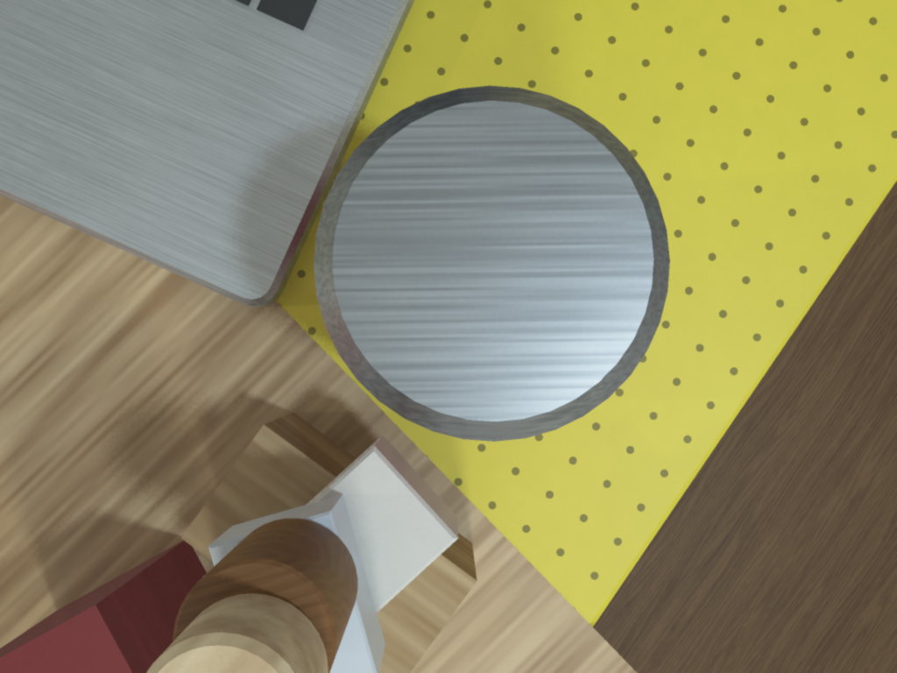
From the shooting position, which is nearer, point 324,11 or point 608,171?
point 608,171

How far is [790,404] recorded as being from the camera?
0.963 metres

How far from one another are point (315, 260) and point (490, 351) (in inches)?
1.43

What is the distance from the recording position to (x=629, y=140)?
271mm

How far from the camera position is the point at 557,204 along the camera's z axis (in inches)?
5.82

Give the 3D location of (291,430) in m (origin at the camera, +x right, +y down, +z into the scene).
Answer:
(-0.046, 0.028, 0.241)

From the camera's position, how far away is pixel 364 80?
25.9 cm

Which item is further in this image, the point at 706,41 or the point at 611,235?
the point at 706,41

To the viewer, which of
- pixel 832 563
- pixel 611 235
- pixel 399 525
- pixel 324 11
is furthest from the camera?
pixel 832 563

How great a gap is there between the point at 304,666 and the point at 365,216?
2.98 inches

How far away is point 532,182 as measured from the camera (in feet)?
0.485

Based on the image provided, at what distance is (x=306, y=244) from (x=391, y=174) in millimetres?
127

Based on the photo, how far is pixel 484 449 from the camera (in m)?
0.269

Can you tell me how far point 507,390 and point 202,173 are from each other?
0.154 metres

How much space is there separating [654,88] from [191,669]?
0.742ft

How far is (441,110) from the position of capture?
0.486 feet

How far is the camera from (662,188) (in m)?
0.270

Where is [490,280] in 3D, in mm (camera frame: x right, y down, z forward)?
(7, -10, 148)

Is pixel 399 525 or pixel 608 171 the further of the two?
pixel 399 525

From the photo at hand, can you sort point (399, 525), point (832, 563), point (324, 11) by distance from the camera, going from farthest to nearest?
1. point (832, 563)
2. point (324, 11)
3. point (399, 525)

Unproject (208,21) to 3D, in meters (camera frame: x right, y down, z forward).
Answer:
(-0.076, -0.099, 0.259)

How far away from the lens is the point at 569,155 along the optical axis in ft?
0.485
